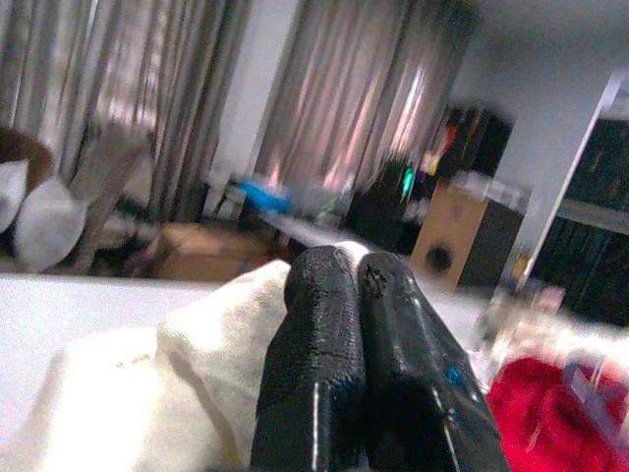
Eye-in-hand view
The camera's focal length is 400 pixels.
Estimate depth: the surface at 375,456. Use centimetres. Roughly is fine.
6 cm
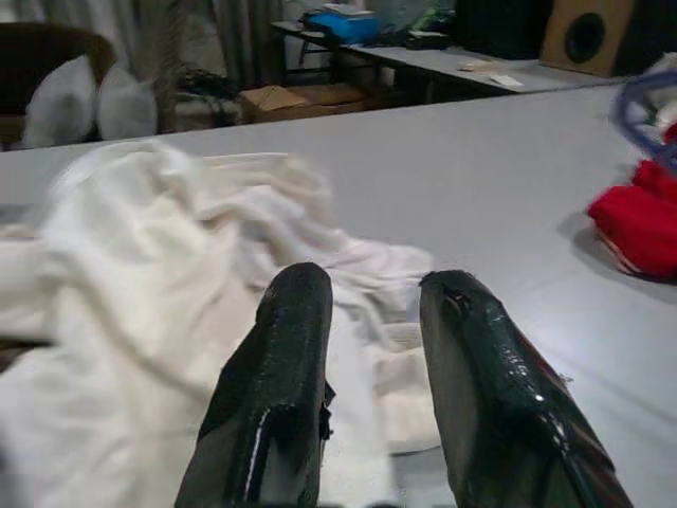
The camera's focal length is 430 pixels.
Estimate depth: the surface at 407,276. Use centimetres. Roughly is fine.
31 cm
